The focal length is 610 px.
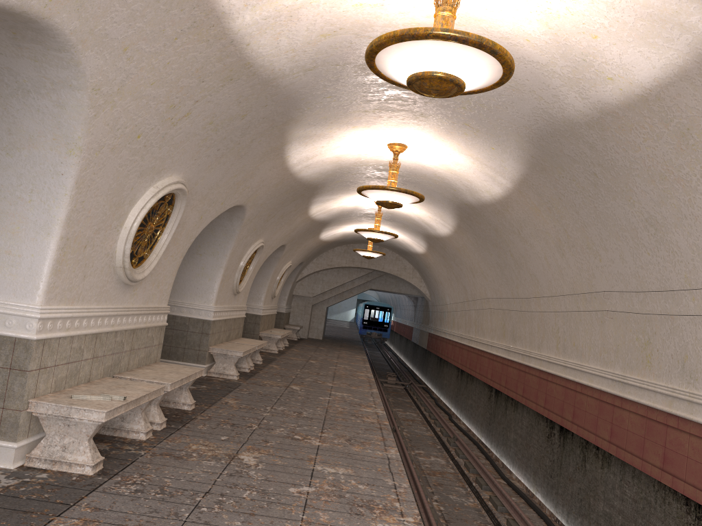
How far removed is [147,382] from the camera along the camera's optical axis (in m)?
6.34

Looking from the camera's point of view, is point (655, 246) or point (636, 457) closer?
point (655, 246)

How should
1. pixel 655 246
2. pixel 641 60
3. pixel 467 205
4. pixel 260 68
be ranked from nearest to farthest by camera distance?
1. pixel 641 60
2. pixel 260 68
3. pixel 655 246
4. pixel 467 205

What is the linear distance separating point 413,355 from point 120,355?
23.5 m

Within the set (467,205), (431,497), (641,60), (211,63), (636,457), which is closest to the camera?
(641,60)

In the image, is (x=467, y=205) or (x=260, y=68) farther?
(x=467, y=205)

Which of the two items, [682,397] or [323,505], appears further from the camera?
[682,397]

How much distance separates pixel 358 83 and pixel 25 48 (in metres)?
3.55

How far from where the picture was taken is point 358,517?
4572mm

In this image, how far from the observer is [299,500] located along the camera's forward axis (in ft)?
15.7

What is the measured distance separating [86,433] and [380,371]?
22933 millimetres

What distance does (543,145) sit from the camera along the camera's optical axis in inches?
264

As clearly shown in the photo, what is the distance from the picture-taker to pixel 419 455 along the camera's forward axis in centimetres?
1190

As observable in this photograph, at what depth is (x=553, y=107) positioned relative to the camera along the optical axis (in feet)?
19.2

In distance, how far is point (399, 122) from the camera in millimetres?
7901

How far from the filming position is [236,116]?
6165 mm

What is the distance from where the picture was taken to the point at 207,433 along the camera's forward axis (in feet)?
21.3

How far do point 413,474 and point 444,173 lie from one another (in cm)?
471

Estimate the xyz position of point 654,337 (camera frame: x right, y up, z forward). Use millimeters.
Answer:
(3152, -773, 6317)

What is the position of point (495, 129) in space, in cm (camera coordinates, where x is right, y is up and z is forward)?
(170, 156, 711)

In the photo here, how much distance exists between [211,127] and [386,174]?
5.38m

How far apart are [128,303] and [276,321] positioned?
53.0 ft

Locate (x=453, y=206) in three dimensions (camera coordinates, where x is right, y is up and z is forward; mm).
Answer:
(1953, 1078, 11584)
